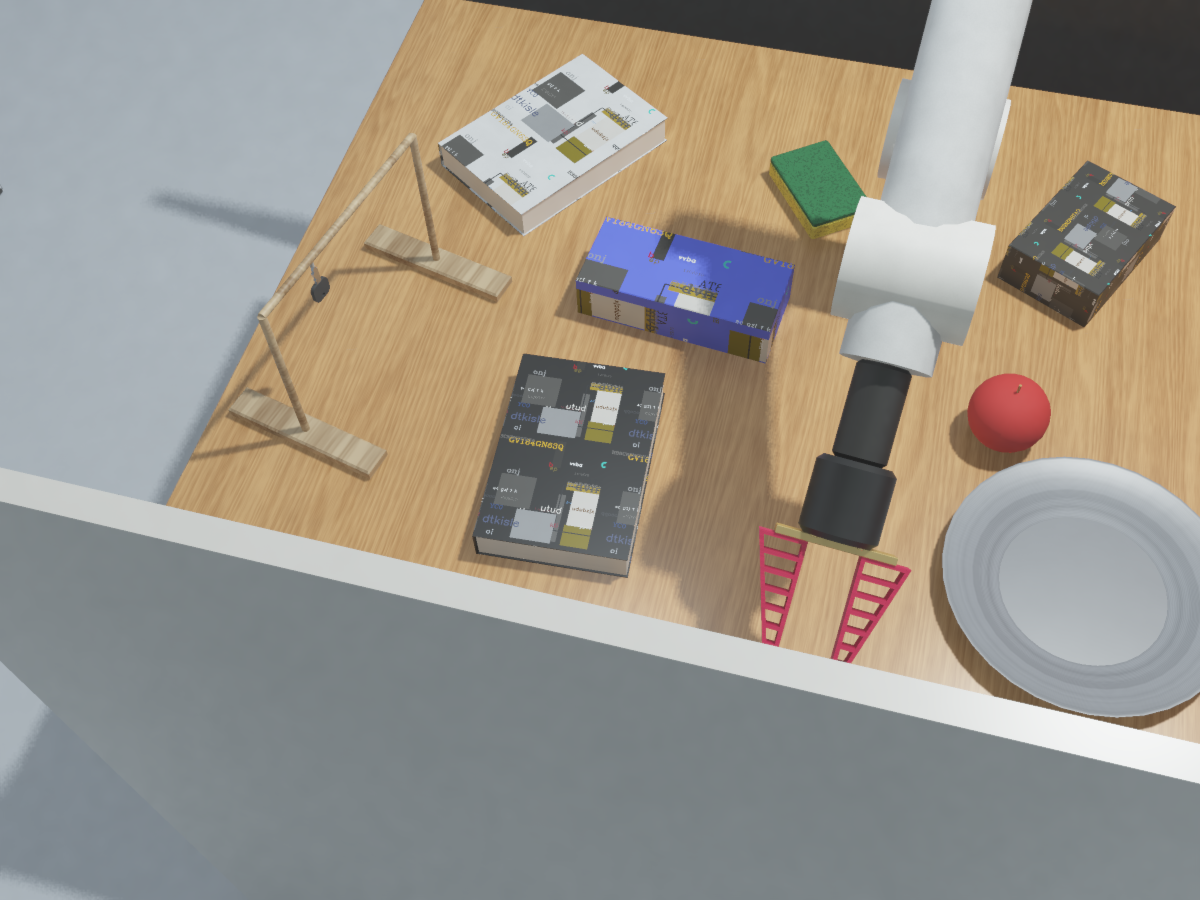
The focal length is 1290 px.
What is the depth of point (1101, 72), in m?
1.53
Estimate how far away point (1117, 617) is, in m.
1.10
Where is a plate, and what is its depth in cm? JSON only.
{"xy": [1080, 585], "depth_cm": 111.6}
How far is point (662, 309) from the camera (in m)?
1.24
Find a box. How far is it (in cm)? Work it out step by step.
Location: (1085, 242)
Opposite edges: (1035, 299), (1133, 184)
Span in pixels = sqrt((1133 - 1035)**2 + (299 - 184)**2) = 151 px
Real span ~ 15.9 cm
Depth = focal length * real span / span in pixels = 1290 * 15.9 / 151 = 135.8 cm
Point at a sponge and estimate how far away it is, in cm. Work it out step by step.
Location: (817, 188)
Opposite edges: (789, 205), (846, 169)
Span in pixels = sqrt((846 - 789)**2 + (205 - 169)**2) = 67 px
Real span ~ 7.4 cm
Depth = focal length * real span / span in pixels = 1290 * 7.4 / 67 = 142.5 cm
